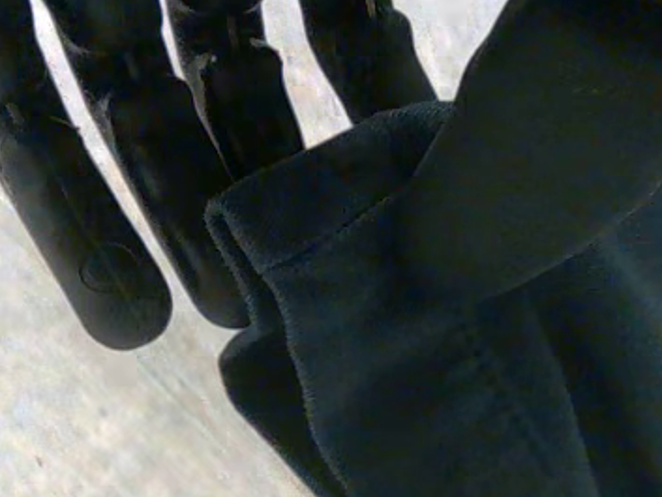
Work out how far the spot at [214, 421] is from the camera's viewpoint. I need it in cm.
69.8 cm
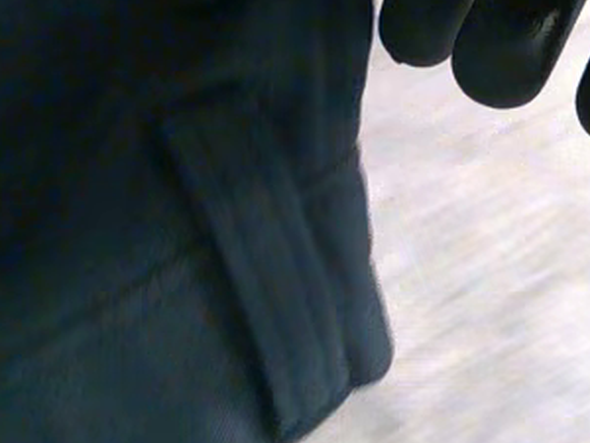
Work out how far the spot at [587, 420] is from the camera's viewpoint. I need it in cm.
53.2 cm
